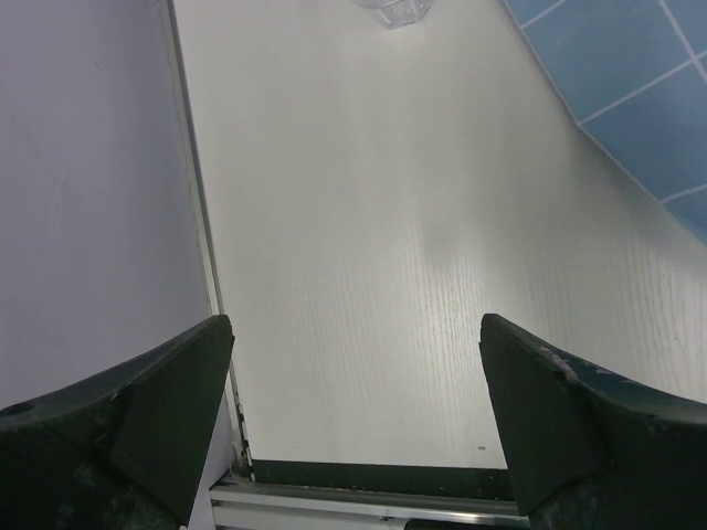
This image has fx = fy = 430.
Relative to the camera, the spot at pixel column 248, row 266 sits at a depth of 41.6 cm.
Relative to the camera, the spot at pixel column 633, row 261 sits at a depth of 31.1 cm.
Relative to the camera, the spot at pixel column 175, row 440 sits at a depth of 10.2 cm.
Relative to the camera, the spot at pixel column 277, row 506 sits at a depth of 44.2 cm.
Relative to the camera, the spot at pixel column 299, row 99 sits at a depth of 37.8 cm.
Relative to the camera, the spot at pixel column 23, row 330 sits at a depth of 30.8 cm.
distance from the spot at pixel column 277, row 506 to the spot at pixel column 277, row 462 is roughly 4.6 cm
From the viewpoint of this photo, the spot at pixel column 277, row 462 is 44.3 cm away.
